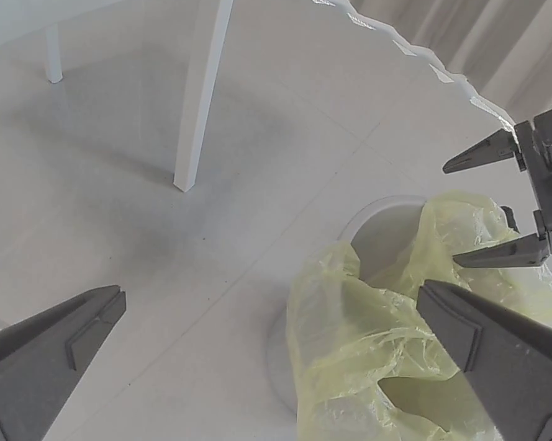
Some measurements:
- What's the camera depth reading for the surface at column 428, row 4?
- Roughly 98.3 centimeters from the viewpoint.
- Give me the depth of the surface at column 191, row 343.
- 42.2 centimeters from the camera.
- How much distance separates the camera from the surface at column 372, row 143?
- About 74.0 centimeters.
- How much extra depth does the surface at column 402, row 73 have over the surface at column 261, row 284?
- 51.0 centimeters.
